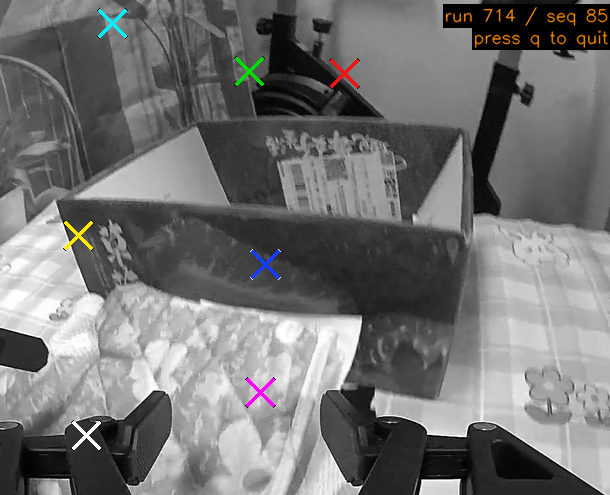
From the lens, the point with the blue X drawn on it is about 26.3 cm away.
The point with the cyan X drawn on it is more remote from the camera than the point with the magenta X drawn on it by 52.0 cm.
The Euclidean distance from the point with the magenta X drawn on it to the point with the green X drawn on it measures 115.9 cm.
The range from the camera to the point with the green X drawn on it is 117.7 cm.
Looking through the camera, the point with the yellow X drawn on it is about 31.7 cm away.
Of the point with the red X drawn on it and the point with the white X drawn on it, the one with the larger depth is the point with the red X drawn on it.
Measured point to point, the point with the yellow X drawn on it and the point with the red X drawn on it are 120.2 cm apart.
